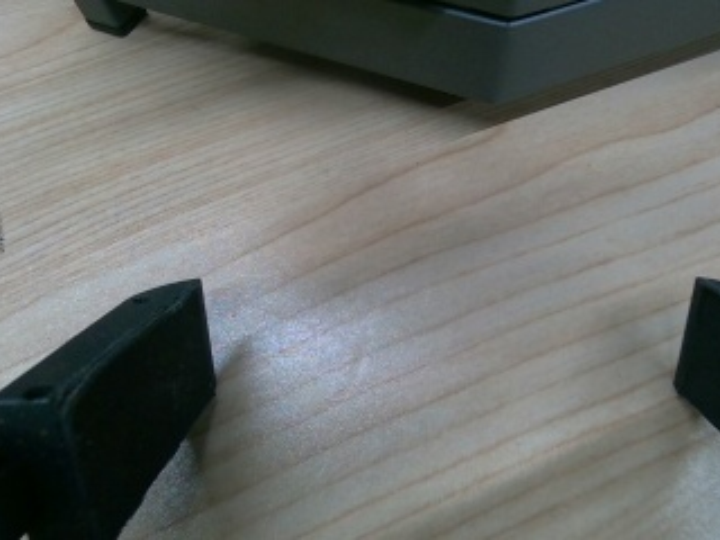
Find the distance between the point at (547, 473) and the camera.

Roughly 118 millimeters

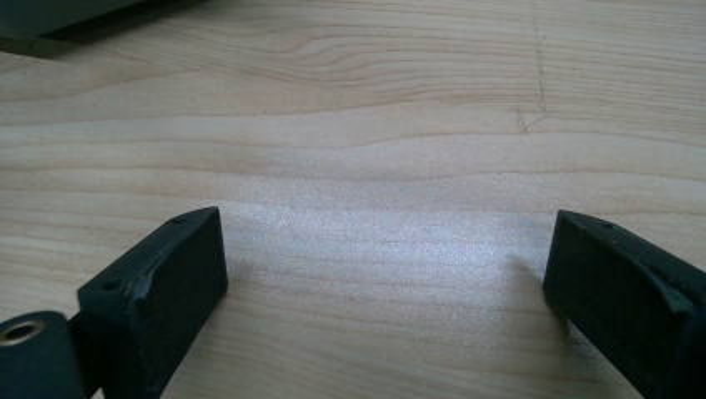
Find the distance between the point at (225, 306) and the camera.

Roughly 133 millimeters

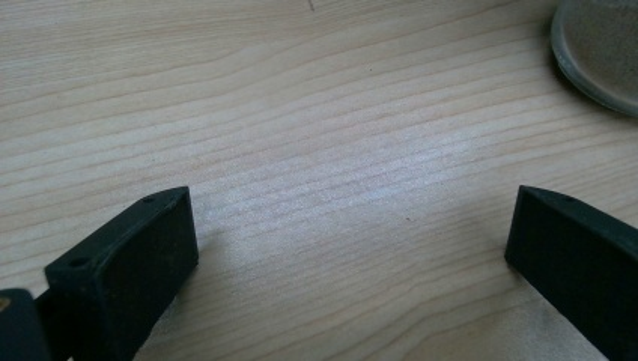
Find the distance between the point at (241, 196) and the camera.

Roughly 150 millimeters

